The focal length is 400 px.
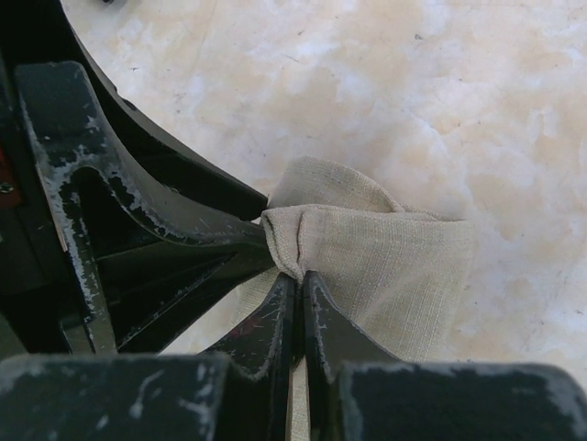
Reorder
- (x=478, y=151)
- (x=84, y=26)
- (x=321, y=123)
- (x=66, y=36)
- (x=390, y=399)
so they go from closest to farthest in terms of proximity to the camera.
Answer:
1. (x=390, y=399)
2. (x=66, y=36)
3. (x=478, y=151)
4. (x=321, y=123)
5. (x=84, y=26)

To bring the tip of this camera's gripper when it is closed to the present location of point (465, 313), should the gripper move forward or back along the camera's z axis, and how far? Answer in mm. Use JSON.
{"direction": "forward", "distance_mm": 20}

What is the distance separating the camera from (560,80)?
0.180m

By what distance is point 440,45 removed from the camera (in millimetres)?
199

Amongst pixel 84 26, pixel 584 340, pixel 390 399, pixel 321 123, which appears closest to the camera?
pixel 390 399

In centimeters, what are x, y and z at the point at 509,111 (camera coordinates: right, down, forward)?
(10.3, -5.2, 18.3)

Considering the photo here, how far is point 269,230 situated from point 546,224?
123 millimetres

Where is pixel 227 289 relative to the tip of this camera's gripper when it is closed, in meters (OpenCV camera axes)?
(-0.029, 0.006, 0.007)

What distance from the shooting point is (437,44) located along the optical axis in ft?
0.653

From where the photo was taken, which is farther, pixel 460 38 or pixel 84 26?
pixel 84 26

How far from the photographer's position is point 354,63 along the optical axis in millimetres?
207

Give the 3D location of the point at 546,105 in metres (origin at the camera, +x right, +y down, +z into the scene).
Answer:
(0.119, -0.054, 0.179)

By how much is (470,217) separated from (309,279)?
9.1 cm

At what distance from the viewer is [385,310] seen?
161 millimetres

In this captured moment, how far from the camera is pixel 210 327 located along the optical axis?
0.637ft

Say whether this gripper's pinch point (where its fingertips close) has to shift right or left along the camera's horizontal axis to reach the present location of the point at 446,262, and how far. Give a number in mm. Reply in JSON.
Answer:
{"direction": "right", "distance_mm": 60}

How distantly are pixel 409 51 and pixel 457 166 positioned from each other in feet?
0.218

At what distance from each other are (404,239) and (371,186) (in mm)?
36

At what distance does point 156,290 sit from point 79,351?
30mm

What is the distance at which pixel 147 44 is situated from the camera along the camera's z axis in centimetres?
24.3

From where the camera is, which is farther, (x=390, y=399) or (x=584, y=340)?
(x=584, y=340)

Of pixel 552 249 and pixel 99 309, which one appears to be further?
pixel 552 249

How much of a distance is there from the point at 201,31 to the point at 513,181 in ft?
0.622

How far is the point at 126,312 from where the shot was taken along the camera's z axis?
0.395 feet

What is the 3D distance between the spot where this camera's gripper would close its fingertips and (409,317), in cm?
5.0

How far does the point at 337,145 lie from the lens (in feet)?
0.655

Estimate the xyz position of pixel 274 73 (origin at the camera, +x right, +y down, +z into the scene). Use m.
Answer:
(-0.010, -0.080, 0.217)
